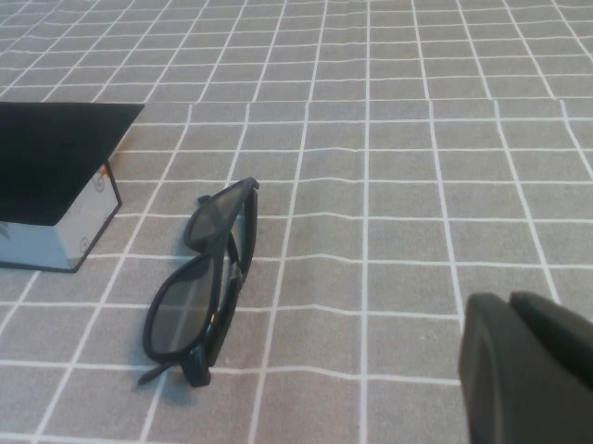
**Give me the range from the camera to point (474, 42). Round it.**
55 centimetres.

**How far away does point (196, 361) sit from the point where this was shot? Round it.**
26 centimetres.

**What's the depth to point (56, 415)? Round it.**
26 centimetres.

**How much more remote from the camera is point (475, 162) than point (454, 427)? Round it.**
15 centimetres.

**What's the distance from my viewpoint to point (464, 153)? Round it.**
40 centimetres.

